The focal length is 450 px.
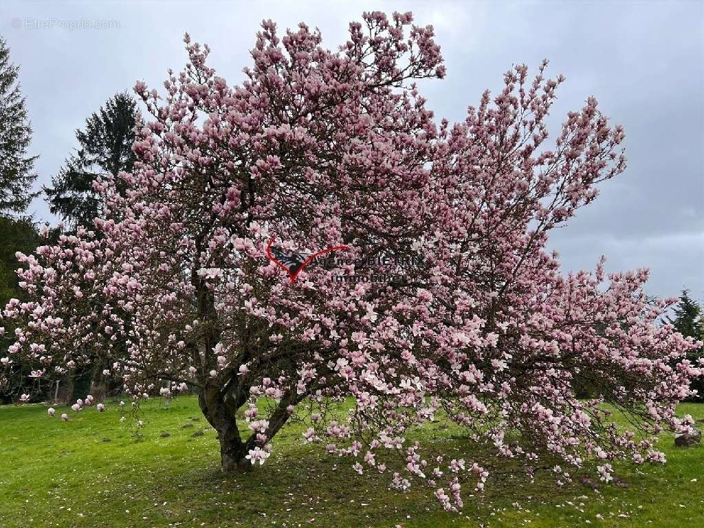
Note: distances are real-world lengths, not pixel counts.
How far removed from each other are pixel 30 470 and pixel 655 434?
60.5ft

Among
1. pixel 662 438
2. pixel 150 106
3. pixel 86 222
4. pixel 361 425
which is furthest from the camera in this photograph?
pixel 86 222

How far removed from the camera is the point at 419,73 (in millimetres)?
9500

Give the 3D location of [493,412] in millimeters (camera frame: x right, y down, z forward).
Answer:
(2903, 3059, 9172)

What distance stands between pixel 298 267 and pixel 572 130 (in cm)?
721

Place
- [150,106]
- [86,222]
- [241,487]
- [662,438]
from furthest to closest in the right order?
[86,222] > [662,438] > [241,487] > [150,106]

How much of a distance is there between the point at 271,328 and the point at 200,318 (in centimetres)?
251

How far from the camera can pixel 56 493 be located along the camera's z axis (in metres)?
12.0

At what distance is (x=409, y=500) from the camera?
9867mm

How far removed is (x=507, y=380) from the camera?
8000mm

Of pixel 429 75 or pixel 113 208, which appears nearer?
pixel 429 75

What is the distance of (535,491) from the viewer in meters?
10.3

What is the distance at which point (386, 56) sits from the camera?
31.0 ft

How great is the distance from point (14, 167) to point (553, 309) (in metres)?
34.0

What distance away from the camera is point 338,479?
1142cm

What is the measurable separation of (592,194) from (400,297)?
15.2 feet

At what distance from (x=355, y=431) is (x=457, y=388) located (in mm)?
1988

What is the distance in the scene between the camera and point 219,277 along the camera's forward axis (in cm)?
719

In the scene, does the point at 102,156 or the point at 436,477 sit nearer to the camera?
the point at 436,477

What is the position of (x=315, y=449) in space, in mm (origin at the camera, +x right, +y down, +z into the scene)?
(-1171, 6036, 14484)

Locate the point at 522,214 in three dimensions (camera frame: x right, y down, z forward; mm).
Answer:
(3643, -1067, 9555)

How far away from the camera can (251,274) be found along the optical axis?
21.2ft
